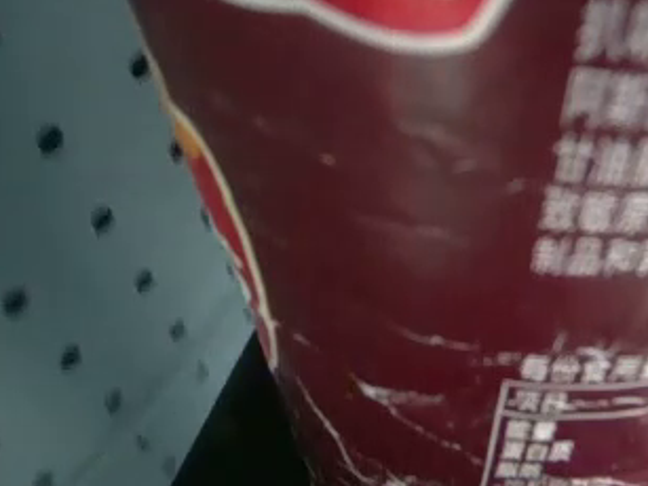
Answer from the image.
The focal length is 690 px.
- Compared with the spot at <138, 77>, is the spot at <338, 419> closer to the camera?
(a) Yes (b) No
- (a) Yes
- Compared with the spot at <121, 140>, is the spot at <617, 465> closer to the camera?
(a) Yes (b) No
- (a) Yes
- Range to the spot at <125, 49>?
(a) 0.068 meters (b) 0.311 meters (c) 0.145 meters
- (c) 0.145 meters
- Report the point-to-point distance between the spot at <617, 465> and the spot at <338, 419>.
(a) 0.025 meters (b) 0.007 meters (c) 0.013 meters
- (a) 0.025 meters
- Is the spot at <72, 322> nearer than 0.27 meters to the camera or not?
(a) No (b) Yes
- (b) Yes
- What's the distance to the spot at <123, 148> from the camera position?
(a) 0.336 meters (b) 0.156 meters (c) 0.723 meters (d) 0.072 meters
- (b) 0.156 meters
